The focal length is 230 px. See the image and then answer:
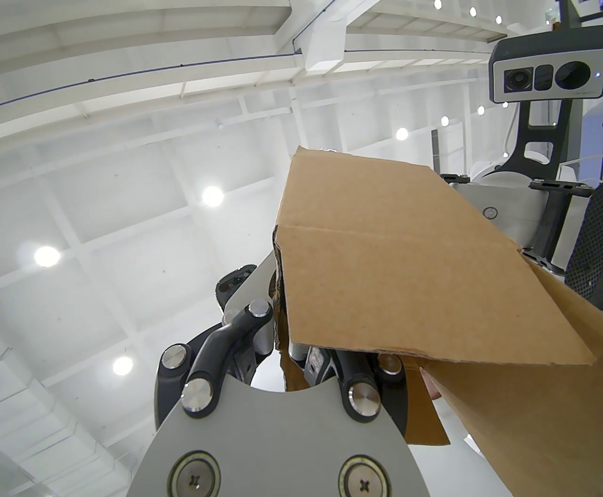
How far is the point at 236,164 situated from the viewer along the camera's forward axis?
10.697 ft

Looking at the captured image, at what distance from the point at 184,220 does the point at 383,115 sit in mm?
3594

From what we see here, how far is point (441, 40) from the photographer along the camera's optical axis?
3.521 metres

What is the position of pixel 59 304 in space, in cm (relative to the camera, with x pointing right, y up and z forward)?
(-305.2, -81.4, 281.2)

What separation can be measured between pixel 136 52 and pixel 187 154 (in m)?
1.249

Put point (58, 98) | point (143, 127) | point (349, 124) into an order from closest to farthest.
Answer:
point (58, 98)
point (143, 127)
point (349, 124)

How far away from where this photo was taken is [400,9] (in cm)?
282.9

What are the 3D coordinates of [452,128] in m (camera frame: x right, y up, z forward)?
(3.093, 2.212, 4.185)

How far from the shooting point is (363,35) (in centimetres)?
319.5

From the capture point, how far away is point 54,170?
8.542ft

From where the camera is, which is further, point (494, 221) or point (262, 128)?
point (262, 128)

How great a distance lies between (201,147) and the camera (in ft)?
10.092

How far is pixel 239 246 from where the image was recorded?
11.461 feet

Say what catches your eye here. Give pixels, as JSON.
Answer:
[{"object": "carton", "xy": [400, 282]}]

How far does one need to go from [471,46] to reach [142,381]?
790.1 centimetres

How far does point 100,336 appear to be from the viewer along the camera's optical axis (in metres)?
3.032

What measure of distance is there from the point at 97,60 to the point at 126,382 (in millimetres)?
4267
